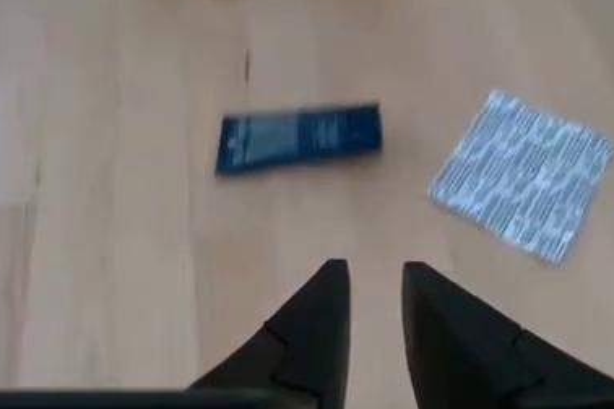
Q: After turning the printed photo 360 degrees, which side of the tube is the blister pack on, left or right?
[1] left
[2] right
A: 2
Q: Trimming one side off the image so that the blister pack is cut out, which side goes, the left or right?
[1] left
[2] right
A: 2
